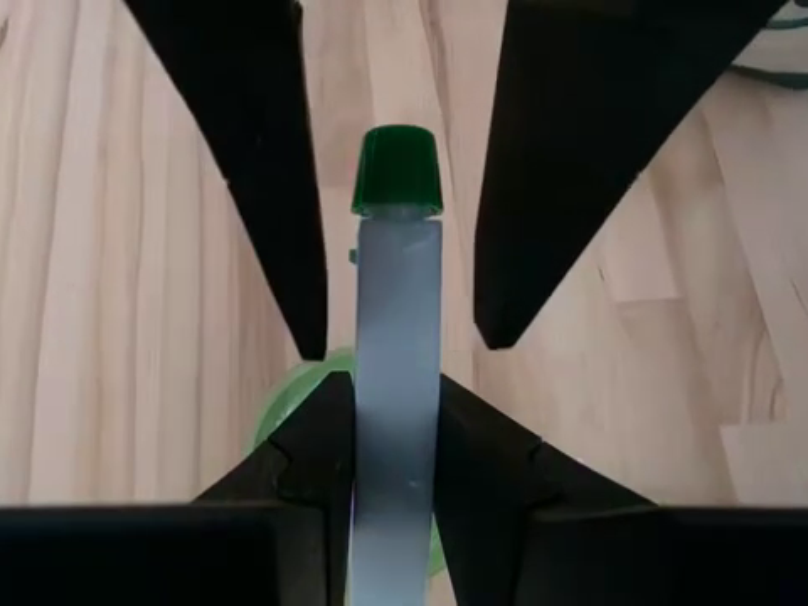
Q: The green nozzle: how wide (m)?
A: 0.013 m
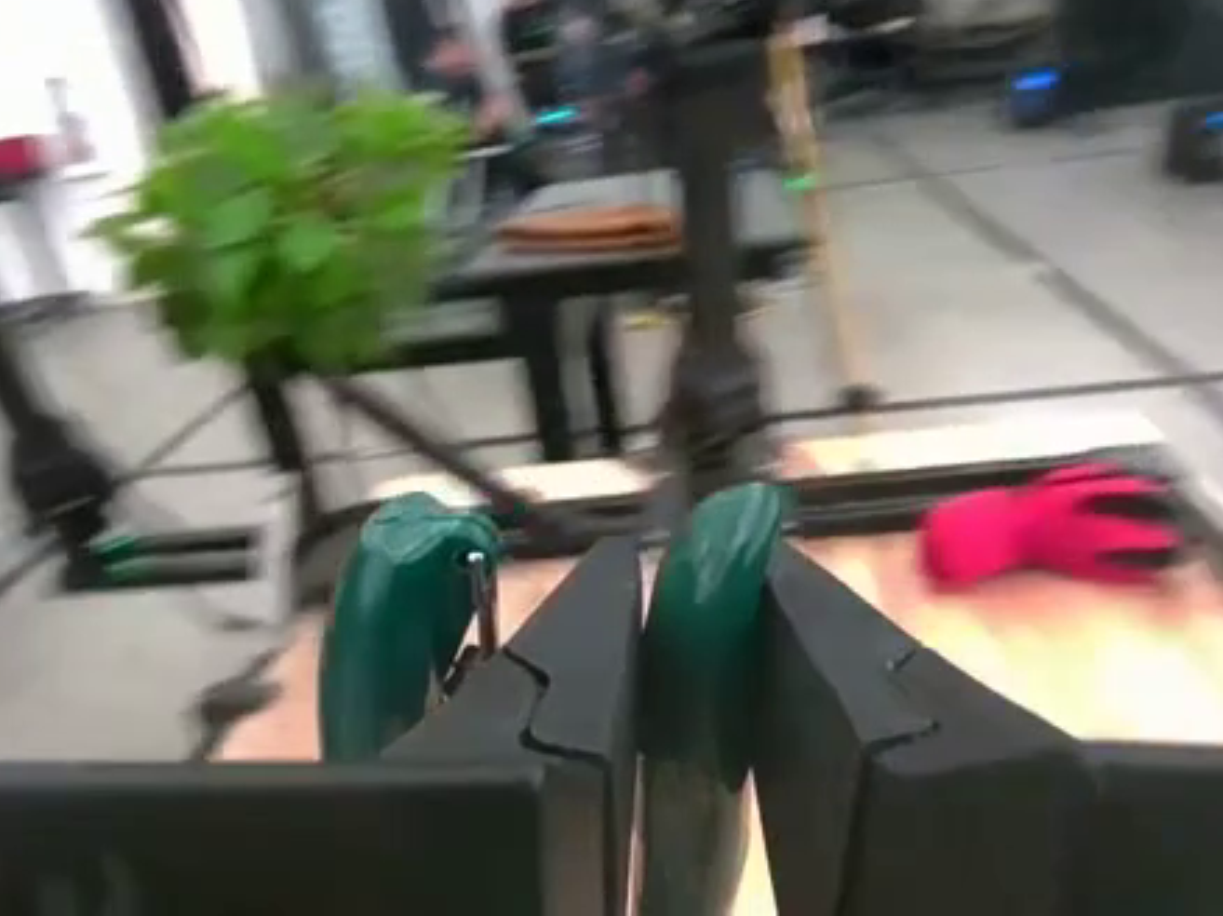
Q: The bright red fabric gloves: how wide (m)?
A: 0.075 m
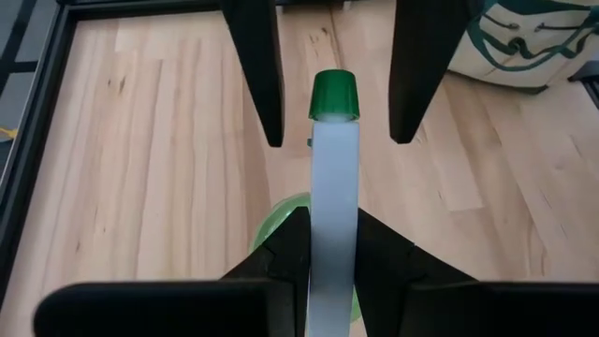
Q: The green nozzle cap: how wide (m)?
A: 0.013 m
